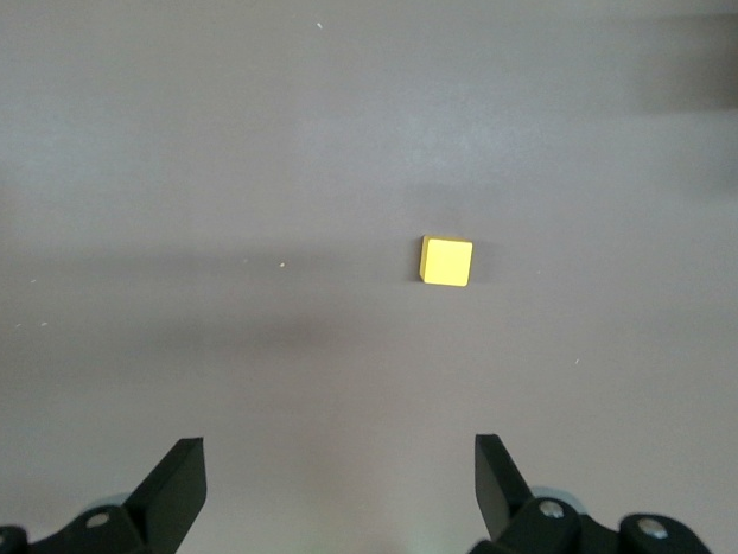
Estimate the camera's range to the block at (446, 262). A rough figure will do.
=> approximately 52 centimetres
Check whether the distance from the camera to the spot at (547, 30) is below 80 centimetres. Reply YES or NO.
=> YES
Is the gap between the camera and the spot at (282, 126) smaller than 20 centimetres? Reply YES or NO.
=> NO
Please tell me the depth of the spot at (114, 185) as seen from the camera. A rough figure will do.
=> approximately 54 centimetres
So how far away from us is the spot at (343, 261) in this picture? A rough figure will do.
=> approximately 55 centimetres
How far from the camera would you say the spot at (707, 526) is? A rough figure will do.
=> approximately 62 centimetres
